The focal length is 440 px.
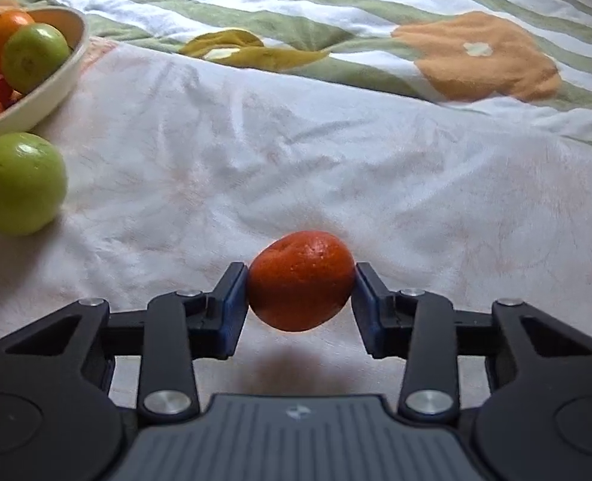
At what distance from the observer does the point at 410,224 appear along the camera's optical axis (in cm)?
21.6

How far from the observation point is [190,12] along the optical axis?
753mm

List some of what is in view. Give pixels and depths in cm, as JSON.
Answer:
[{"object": "tangerine", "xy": [300, 280], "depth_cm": 12.8}]

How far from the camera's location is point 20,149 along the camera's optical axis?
7.40 inches

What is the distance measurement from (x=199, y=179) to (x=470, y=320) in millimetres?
175

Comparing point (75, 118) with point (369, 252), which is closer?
point (369, 252)

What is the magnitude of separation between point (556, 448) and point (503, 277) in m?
0.16

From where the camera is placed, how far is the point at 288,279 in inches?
5.05

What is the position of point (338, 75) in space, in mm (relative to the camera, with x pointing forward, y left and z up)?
(582, -59, 226)

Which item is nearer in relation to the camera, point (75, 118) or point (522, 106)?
point (75, 118)

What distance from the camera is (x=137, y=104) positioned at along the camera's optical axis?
0.906ft

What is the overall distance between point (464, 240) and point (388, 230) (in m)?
0.04

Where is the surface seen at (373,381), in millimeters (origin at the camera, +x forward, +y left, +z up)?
(171, -30, -57)

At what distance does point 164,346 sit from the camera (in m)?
0.08

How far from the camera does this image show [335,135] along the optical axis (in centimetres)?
25.3

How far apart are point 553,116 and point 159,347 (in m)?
0.64

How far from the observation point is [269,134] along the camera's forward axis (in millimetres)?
255

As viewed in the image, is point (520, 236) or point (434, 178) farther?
point (434, 178)
